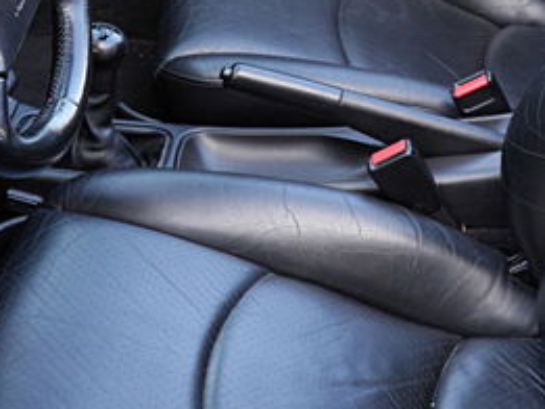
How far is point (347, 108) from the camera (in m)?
1.427
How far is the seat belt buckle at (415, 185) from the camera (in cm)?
137.5
